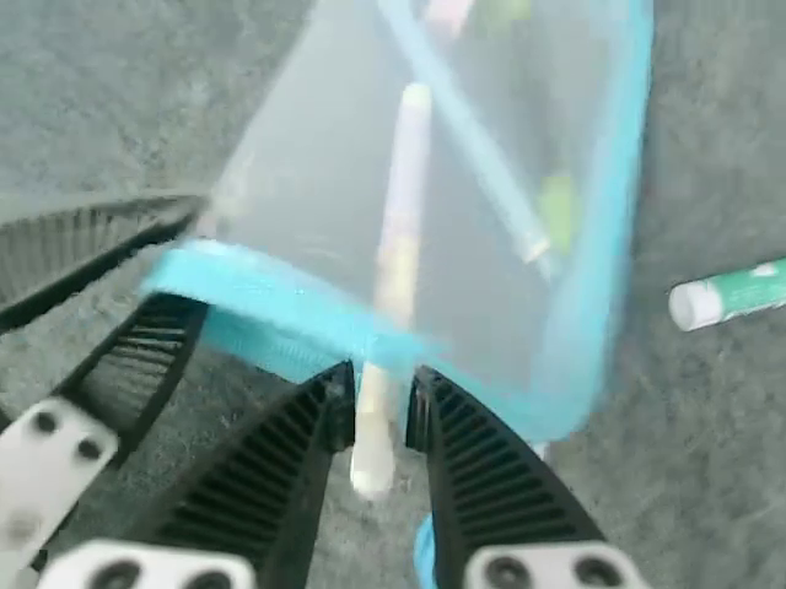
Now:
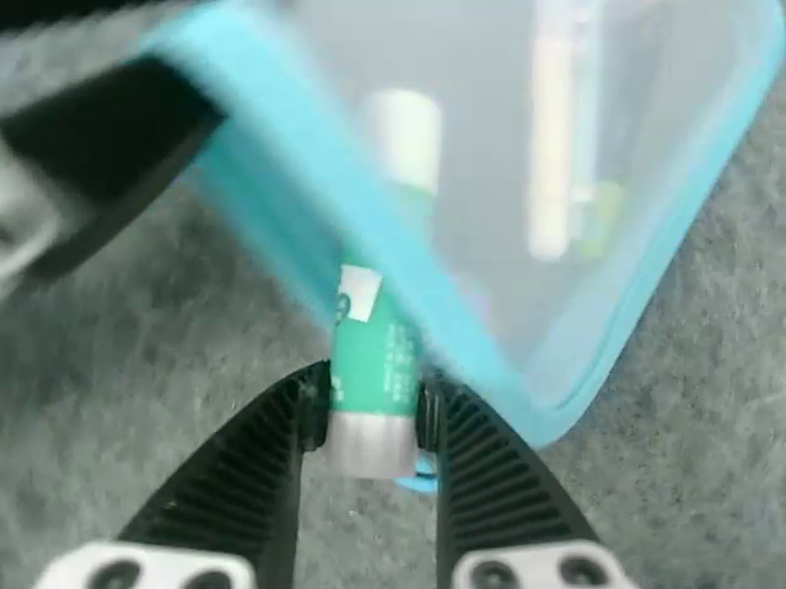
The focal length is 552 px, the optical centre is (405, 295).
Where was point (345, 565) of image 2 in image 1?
out of view
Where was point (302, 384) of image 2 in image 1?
on the gripper
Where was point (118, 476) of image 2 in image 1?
out of view
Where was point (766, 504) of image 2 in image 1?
out of view
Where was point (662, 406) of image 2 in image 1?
[664, 527]
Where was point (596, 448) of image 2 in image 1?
hidden
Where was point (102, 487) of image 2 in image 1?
out of view
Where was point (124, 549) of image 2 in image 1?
on the gripper
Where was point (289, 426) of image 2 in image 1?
on the gripper
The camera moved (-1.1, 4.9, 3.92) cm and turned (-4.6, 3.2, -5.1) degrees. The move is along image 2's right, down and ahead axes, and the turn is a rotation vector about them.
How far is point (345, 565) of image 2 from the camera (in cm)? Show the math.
Same point in image 1: out of view, so can't triangulate
Depth by eye ≈ 21.8 cm
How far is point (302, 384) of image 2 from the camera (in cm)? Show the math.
Same point in image 1: it moves with the camera, so can't triangulate
Depth by eye ≈ 11.3 cm
